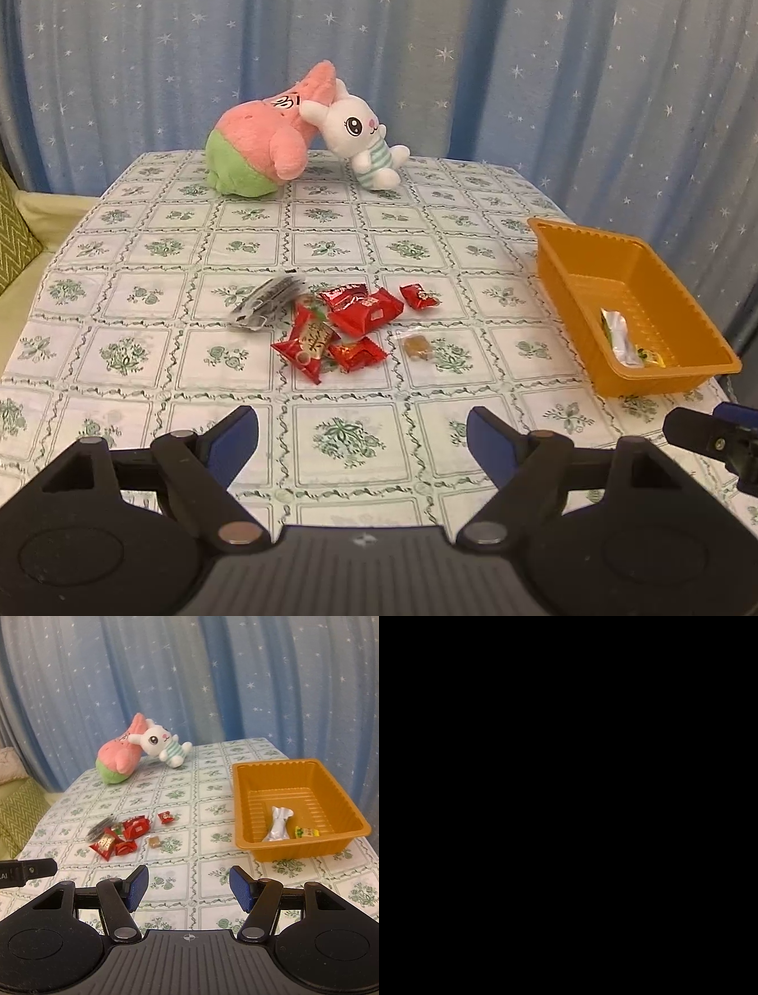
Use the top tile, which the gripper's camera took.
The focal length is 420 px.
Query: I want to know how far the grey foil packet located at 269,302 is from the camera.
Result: It's roughly 37.6cm from the lens.
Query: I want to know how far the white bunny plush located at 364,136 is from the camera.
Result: It's roughly 58.5cm from the lens.
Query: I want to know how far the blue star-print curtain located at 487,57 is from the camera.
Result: It's roughly 77.2cm from the lens.
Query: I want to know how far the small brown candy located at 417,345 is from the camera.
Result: It's roughly 38.1cm from the lens.
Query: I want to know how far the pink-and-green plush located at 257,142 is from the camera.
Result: It's roughly 51.3cm from the lens.
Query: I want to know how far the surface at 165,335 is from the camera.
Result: It's roughly 35.8cm from the lens.
